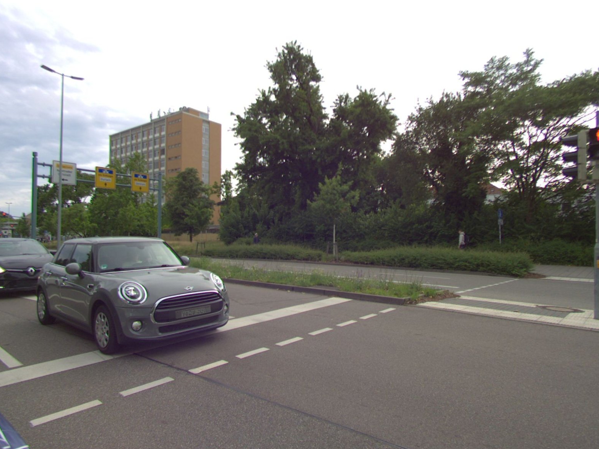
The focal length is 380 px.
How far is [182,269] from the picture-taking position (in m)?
5.44

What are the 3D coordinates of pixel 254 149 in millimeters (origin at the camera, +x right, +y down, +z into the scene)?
(-3784, -6088, 31870)

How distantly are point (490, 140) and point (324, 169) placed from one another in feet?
48.0

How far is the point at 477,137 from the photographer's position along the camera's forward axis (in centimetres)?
2502

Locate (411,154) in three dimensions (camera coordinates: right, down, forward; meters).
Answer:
(8.41, -5.05, 28.74)

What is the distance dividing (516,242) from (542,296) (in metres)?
14.2

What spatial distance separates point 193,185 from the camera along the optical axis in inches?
2121

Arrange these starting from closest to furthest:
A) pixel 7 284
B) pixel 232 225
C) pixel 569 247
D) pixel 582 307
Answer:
1. pixel 582 307
2. pixel 7 284
3. pixel 569 247
4. pixel 232 225

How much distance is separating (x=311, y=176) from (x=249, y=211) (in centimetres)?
1475

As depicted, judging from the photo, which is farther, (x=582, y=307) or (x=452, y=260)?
(x=452, y=260)

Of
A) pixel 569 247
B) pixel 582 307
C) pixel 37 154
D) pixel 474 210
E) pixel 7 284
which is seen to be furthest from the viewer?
pixel 37 154

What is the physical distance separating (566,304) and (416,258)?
35.4 ft

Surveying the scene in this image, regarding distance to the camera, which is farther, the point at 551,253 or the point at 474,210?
the point at 474,210

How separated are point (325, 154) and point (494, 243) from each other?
13.9 meters

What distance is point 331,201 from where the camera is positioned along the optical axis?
2236cm

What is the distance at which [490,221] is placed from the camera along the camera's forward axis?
24245 mm

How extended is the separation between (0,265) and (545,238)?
80.4 feet

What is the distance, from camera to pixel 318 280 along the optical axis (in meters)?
9.88

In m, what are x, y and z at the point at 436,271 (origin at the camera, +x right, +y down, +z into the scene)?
(6.37, 2.11, 17.88)

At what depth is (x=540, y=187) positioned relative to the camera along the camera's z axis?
23806 millimetres

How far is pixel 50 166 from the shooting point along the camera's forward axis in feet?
97.1

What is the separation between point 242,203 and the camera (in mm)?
45756

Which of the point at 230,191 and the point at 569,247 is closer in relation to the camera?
the point at 569,247
